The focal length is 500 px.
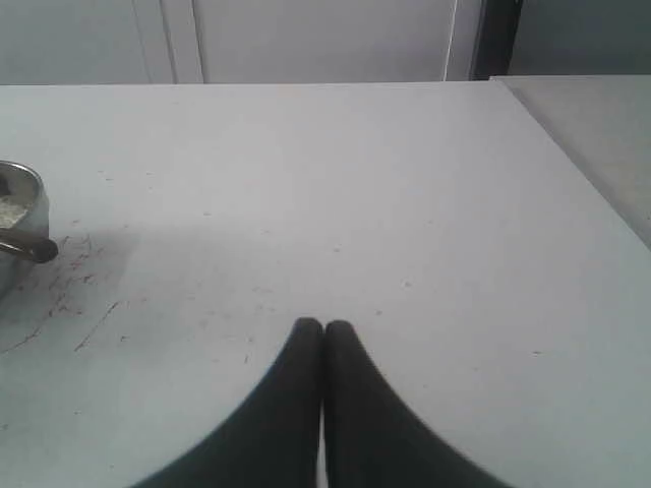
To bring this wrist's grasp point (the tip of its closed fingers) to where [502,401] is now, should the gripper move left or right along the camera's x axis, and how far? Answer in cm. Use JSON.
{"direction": "right", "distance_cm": 10.5}

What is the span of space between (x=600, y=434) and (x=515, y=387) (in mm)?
48

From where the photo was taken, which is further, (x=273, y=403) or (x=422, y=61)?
(x=422, y=61)

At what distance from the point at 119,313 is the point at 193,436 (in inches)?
4.85

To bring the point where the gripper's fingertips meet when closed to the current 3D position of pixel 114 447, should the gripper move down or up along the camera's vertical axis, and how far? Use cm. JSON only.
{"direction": "down", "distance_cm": 9.5}

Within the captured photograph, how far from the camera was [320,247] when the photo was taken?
1.387 ft

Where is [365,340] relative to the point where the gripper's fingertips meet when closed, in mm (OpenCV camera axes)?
(29, 48, 218)

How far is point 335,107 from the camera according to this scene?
0.670m

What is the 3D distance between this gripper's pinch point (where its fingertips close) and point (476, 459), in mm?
193

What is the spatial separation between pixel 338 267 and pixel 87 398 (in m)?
0.194

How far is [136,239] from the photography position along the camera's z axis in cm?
44.0

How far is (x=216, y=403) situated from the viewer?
30.3cm

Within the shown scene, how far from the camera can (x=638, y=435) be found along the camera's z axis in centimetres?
27.4

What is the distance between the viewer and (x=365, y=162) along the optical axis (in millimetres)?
543

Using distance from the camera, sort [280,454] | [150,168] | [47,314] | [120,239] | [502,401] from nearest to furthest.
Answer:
[280,454], [502,401], [47,314], [120,239], [150,168]

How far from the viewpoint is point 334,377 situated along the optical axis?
8.9 centimetres

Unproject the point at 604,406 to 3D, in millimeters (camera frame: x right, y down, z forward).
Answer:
(161, 106, 290)

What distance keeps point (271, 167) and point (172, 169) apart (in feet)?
0.349

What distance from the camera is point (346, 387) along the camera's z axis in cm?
8.4

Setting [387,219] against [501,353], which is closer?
[501,353]

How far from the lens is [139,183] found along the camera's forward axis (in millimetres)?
519

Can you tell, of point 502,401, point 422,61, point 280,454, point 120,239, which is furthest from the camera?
point 422,61

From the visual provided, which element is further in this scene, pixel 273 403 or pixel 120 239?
pixel 120 239

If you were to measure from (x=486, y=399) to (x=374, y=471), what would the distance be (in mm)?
264

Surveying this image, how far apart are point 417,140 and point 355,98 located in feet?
0.501

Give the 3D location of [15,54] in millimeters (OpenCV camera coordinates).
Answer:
(-569, -308, 933)

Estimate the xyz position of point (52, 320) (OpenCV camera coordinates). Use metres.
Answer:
(-0.195, 0.072, 0.363)
